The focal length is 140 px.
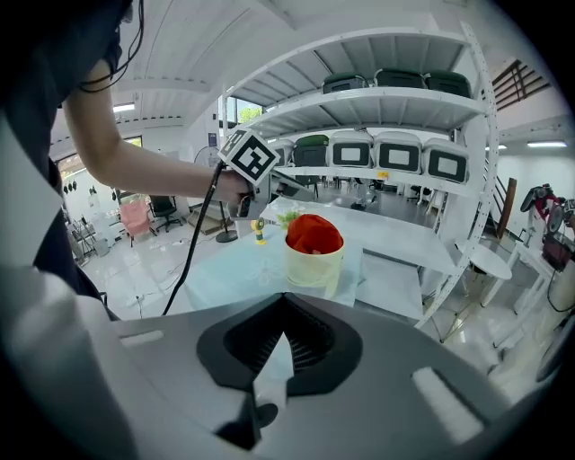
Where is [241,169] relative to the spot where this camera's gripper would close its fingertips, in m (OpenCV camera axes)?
(-0.064, -0.143, 0.088)

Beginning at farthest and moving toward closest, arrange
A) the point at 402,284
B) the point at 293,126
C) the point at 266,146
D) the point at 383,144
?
the point at 293,126, the point at 402,284, the point at 383,144, the point at 266,146

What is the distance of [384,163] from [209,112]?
5.169 metres

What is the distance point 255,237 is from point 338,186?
471.1 centimetres

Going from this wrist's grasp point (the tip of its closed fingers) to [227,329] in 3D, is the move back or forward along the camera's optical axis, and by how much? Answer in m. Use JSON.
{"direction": "back", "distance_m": 0.050}

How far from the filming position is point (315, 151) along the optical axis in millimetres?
904

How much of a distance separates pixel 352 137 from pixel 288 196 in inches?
31.85

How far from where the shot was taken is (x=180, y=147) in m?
2.868

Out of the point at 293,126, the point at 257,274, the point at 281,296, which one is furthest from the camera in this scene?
the point at 293,126

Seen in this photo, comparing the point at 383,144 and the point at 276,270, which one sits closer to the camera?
the point at 276,270

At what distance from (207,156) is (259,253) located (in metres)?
4.430

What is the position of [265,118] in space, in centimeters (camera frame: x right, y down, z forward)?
(-15.4, -79.4, 82.1)

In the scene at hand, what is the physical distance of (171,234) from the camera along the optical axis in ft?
7.719

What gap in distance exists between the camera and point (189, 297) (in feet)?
1.264

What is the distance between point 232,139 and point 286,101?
165.4 cm

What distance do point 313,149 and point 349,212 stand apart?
65.3 cm

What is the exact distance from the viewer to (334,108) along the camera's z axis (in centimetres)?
69.5

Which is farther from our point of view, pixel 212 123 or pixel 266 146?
pixel 212 123

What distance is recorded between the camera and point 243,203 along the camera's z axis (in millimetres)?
262

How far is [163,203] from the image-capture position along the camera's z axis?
8.645 feet

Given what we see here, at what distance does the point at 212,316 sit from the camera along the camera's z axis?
66 millimetres

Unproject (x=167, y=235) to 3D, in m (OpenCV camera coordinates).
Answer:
(-2.501, 0.177, 2.300)

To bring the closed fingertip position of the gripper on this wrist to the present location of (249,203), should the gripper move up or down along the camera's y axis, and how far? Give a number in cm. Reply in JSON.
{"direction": "up", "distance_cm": 10.1}

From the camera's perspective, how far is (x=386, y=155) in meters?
0.632

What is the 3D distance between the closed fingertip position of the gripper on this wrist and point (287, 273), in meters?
0.278

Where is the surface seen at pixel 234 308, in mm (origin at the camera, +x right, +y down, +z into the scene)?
(-35, 53, 78)

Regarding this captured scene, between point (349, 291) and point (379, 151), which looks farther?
point (379, 151)
